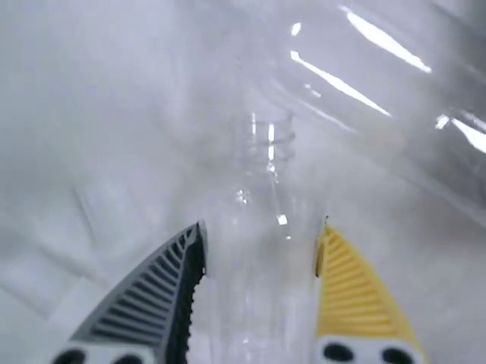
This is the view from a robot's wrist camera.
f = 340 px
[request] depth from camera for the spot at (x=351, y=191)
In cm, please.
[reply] Estimated at 12.4 centimeters.
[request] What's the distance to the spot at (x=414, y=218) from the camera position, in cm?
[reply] I'd estimate 12.7 centimeters.
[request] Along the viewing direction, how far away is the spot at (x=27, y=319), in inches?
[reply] 6.0 inches.
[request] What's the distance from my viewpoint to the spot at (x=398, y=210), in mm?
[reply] I'd say 125 millimeters.
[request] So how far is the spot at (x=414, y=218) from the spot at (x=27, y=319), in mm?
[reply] Best guess: 167 millimeters.
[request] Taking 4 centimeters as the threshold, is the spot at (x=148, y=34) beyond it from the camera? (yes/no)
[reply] yes
